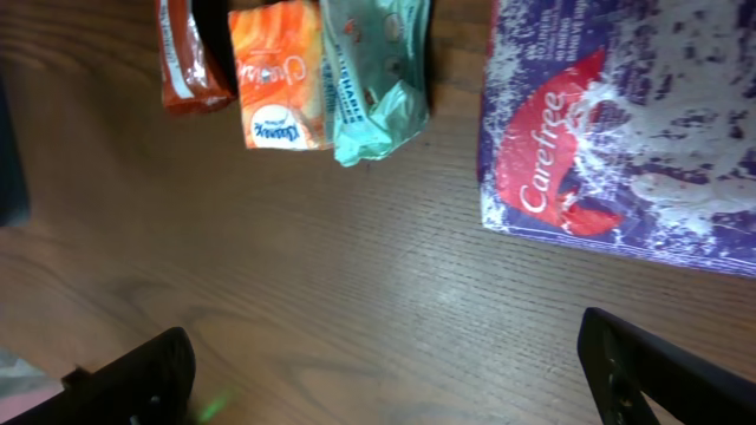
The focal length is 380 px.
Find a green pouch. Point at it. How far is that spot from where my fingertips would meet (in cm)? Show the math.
Where the fingertips would meet: pixel (373, 351), depth ≈ 9.5 cm
Green pouch: pixel (373, 28), depth ≈ 16.8 cm
Ahead = object depth - fingertip depth = 16.8 - 9.5 = 7.3 cm
Right of the fingertips ≈ 0.0 cm
Down from the fingertips ≈ -11.5 cm
Total distance = √(ahead² + right² + down²) = √(7.3² + 0.0² + (-11.5)²) = 13.6 cm
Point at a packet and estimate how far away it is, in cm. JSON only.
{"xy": [277, 41], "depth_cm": 19.0}
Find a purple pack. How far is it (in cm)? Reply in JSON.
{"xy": [618, 158], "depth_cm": 11.6}
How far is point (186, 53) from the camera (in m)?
0.22
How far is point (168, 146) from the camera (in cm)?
28.6
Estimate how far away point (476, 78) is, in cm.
18.1
